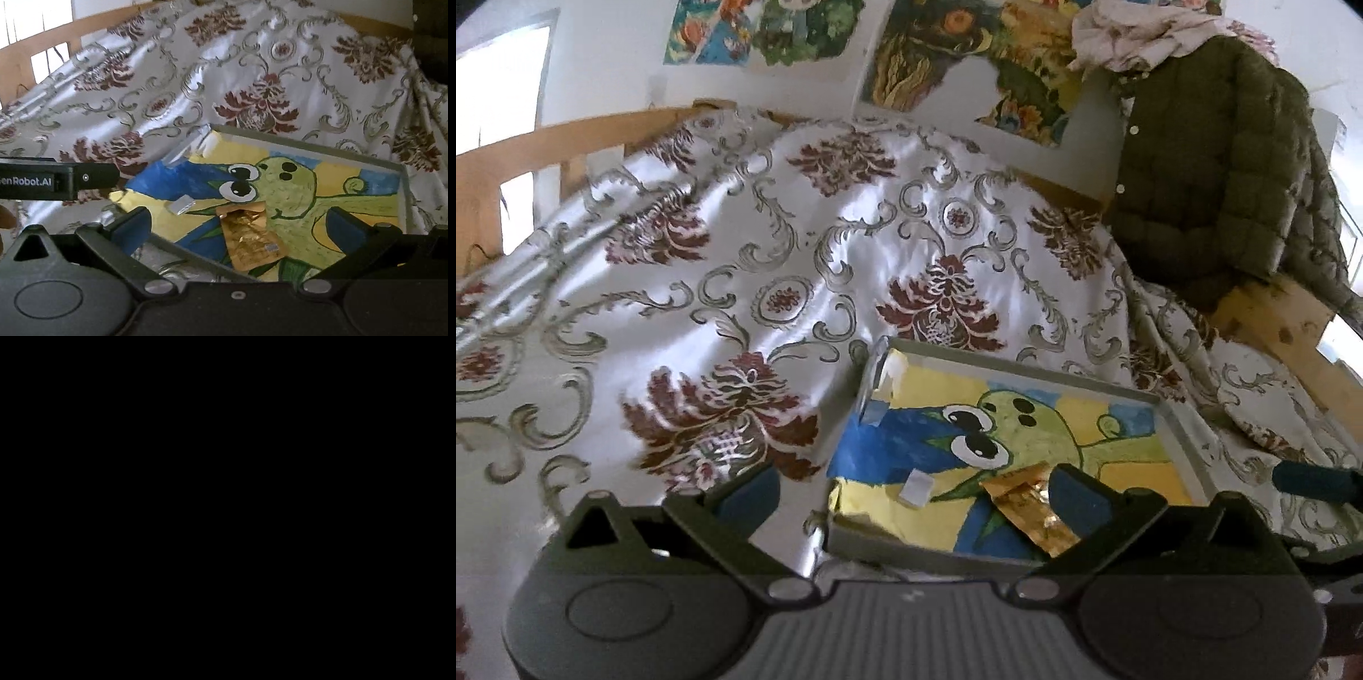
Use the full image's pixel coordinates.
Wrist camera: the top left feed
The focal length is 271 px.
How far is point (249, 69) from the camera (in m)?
0.580
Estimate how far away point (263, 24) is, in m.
0.633
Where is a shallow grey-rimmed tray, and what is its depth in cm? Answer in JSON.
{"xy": [403, 184], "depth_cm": 34.5}
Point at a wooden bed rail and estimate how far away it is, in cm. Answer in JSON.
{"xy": [55, 40], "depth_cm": 57.1}
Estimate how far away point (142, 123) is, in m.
0.492
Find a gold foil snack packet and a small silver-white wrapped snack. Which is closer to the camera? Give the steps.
Gold foil snack packet: pixel (252, 236), depth ≈ 30.4 cm
Small silver-white wrapped snack: pixel (181, 205), depth ≈ 35.6 cm
Depths: 30.4 < 35.6
Closer to the camera: gold foil snack packet
